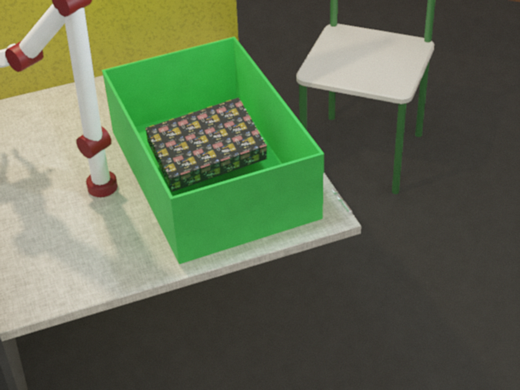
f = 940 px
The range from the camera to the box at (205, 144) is 2.53 meters.
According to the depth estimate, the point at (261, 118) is 2.71 meters from the camera.
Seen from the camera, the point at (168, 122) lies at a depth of 2.58 meters.
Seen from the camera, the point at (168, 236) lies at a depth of 2.40 meters.
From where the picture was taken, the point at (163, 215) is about 2.38 meters away.
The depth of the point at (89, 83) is 2.34 meters.
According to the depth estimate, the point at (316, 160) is 2.34 meters from the camera.
